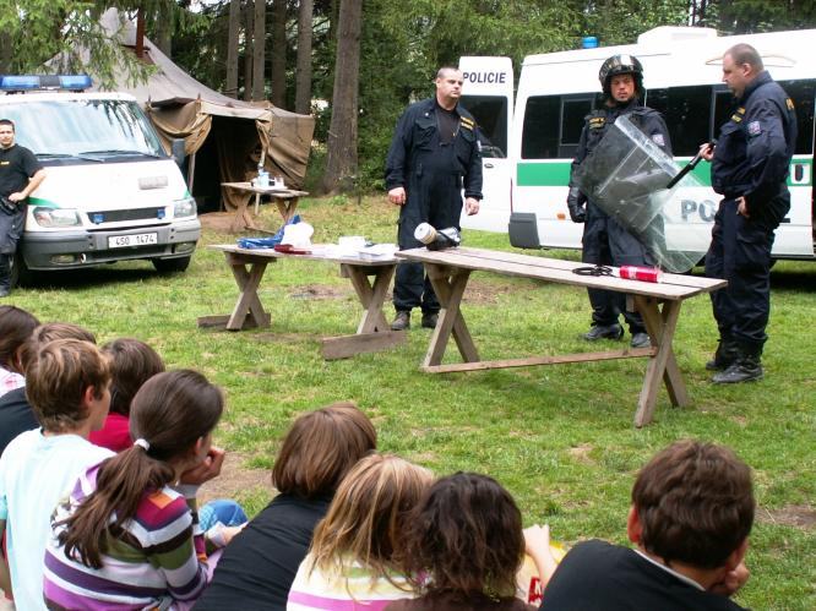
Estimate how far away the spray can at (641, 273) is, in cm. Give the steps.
Edge pixels: (618, 271), (659, 276)
Physical size ≈ 23.8 cm
Size in the image = √((659 - 618)² + (276 - 271)²) = 41 px
Focal length ≈ 1140 px
Depth = focal length × physical size / size in the image = 1140 × 23.8 / 41 = 661.8 cm
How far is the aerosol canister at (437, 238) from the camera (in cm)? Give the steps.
Edge pixels: (413, 233), (460, 242)
Physical size ≈ 31.5 cm
Size in the image = √((460 - 413)² + (242 - 233)²) = 48 px
Depth = focal length × physical size / size in the image = 1140 × 31.5 / 48 = 748.1 cm
